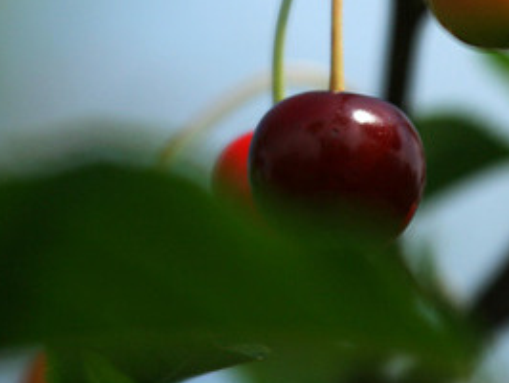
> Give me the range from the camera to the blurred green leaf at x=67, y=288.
17.8 cm
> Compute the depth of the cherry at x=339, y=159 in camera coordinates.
24.8 cm
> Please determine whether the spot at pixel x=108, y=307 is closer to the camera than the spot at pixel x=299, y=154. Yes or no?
Yes
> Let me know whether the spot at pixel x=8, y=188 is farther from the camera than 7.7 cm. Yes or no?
Yes
